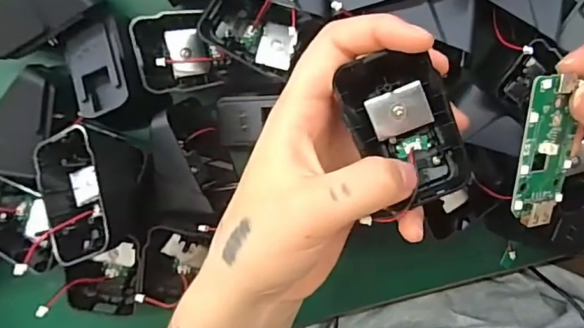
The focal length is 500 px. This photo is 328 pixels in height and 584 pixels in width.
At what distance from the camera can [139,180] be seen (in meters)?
0.324

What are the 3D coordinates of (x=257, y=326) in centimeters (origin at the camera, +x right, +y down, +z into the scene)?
(-1.2, 7.3, 24.6)

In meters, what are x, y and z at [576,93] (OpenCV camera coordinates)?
(0.111, -0.027, 0.177)

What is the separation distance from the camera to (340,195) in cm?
19.3

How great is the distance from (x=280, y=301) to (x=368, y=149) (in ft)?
0.261

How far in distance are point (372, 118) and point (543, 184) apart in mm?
81

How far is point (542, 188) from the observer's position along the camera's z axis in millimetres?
195

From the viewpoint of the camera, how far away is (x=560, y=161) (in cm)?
19.4

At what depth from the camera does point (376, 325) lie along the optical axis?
42.2cm

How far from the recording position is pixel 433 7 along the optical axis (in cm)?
27.4

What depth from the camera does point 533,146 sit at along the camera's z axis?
0.605ft

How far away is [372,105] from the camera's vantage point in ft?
0.744

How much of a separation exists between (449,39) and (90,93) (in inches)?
8.42

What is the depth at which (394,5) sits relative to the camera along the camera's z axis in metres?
0.279

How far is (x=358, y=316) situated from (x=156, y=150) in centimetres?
22.7

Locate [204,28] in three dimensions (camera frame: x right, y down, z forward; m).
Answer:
(-0.047, -0.079, 0.305)

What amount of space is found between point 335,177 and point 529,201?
8.1 cm
